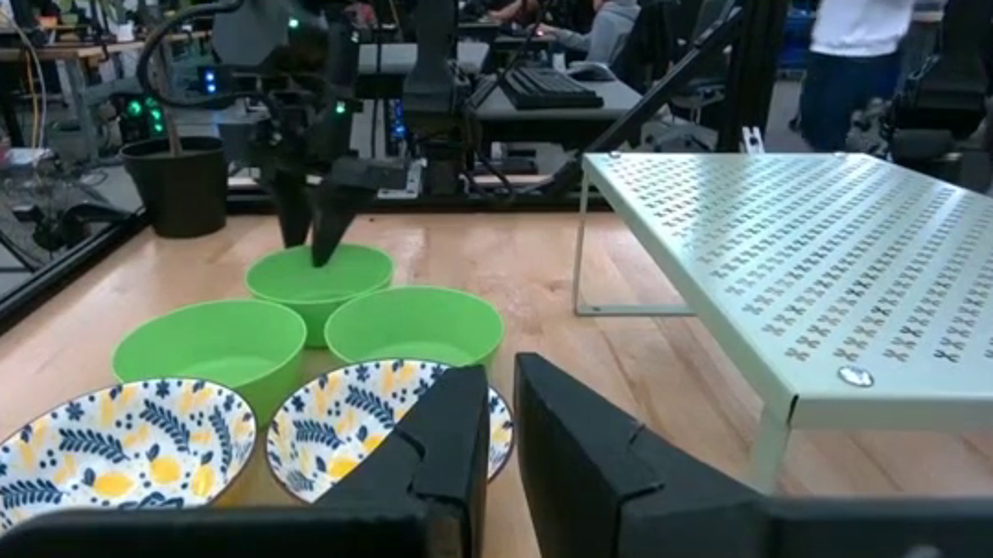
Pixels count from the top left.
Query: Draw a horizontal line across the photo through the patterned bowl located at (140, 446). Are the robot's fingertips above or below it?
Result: above
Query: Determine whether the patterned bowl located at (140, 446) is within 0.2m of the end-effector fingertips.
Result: no
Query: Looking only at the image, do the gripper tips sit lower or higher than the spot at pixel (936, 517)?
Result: higher
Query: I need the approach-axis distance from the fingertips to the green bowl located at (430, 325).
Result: 0.318m
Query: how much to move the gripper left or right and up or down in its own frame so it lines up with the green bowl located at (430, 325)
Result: left by 0.017m and down by 0.140m
